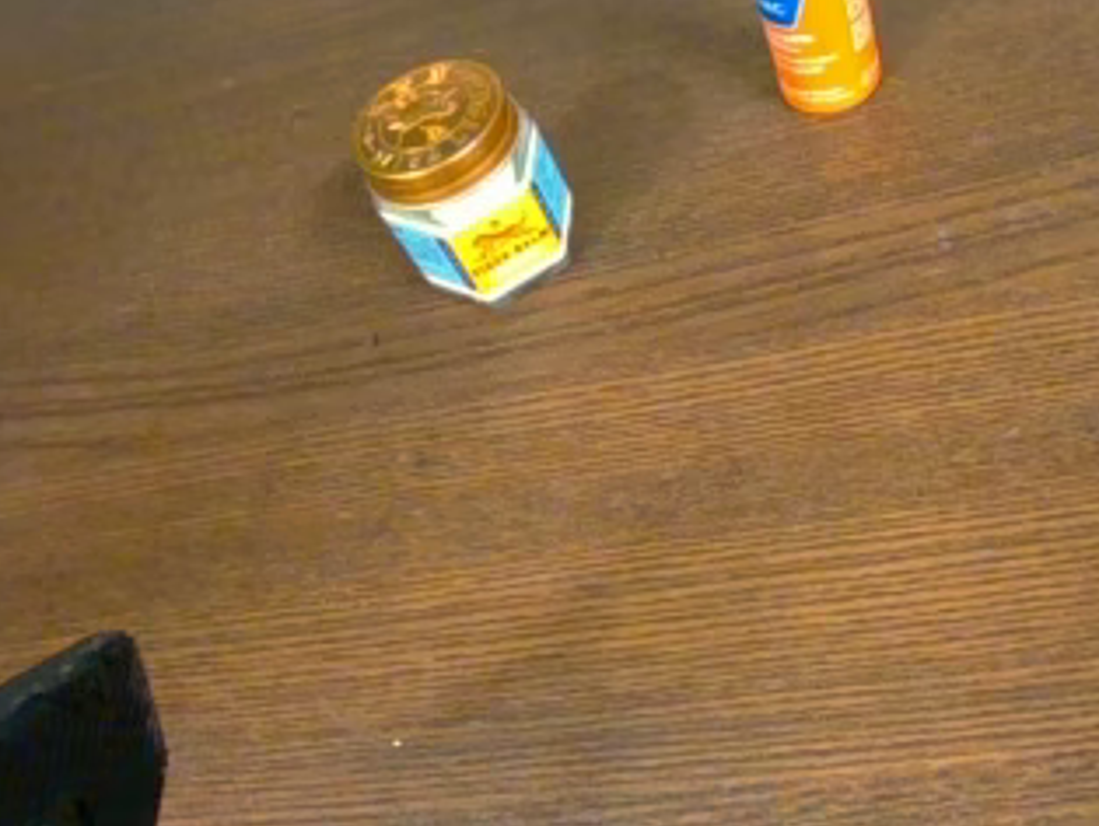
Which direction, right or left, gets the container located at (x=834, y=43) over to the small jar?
Left.
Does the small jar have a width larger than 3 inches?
No.
